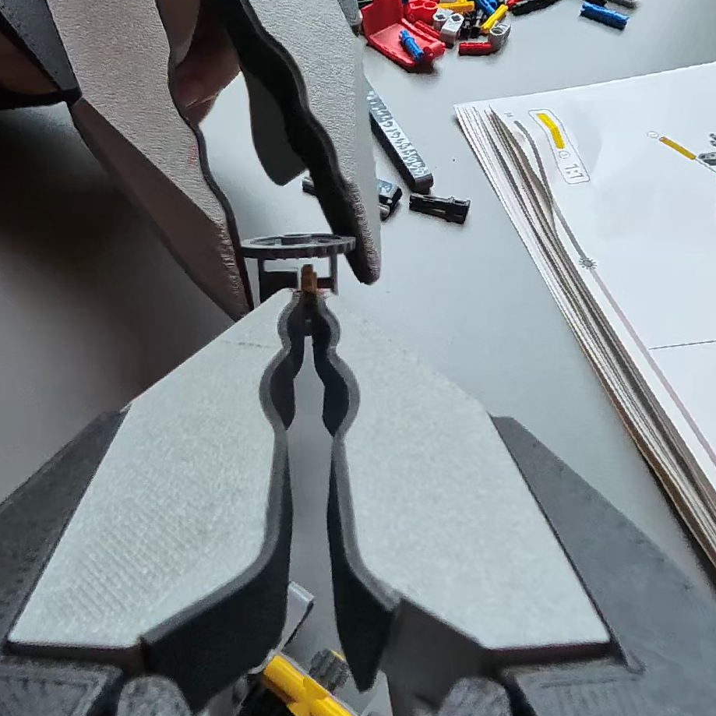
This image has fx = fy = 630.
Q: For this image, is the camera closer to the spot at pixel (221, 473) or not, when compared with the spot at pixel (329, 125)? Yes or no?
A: yes
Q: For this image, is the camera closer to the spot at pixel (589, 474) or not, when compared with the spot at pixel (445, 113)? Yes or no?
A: yes
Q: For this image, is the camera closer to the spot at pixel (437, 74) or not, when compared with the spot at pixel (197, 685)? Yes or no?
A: no
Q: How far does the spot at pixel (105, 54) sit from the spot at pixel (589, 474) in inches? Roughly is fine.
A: ~7 inches
